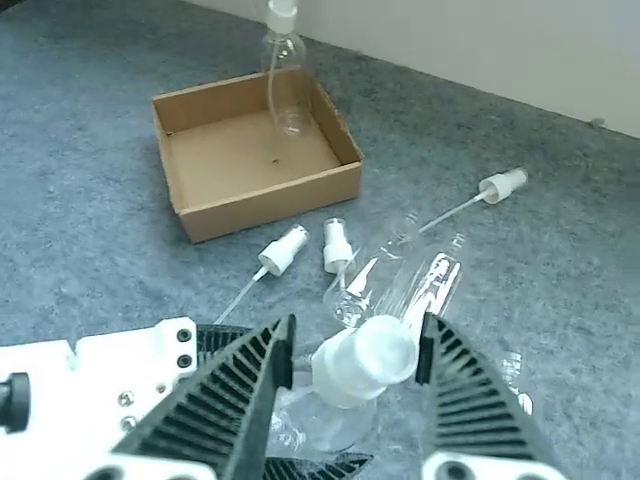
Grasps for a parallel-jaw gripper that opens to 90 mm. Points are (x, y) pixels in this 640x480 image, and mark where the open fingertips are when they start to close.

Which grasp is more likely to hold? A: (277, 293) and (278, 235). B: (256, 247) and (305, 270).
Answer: B

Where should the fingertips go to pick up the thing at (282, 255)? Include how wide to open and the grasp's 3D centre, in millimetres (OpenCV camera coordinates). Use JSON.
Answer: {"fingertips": [[261, 245], [304, 270]], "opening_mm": 43, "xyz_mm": [-39, 14, 360]}

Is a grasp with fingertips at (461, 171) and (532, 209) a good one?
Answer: Yes

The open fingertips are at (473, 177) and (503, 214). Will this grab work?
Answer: Yes

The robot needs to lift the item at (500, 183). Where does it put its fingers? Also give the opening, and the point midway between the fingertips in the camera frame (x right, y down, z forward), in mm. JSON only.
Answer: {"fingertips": [[469, 179], [494, 215]], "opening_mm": 43, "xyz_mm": [131, -38, 393]}

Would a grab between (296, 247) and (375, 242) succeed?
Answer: No

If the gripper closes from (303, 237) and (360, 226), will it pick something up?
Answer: No

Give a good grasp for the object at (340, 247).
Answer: [[311, 249], [361, 246]]

